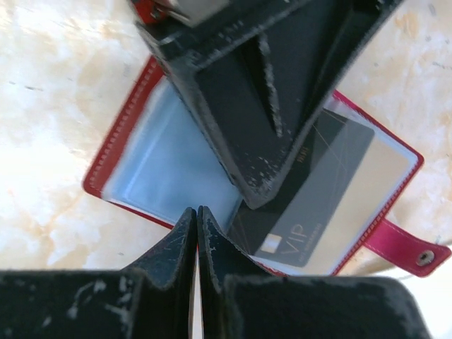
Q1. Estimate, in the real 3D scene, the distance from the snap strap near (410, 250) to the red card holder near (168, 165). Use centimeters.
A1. 14.6 centimeters

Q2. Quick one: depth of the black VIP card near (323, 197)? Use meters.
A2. 0.165 meters

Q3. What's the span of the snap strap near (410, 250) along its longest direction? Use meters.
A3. 0.039 meters

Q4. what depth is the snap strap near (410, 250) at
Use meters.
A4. 0.173 meters

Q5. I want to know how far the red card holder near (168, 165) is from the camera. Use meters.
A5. 0.145 meters

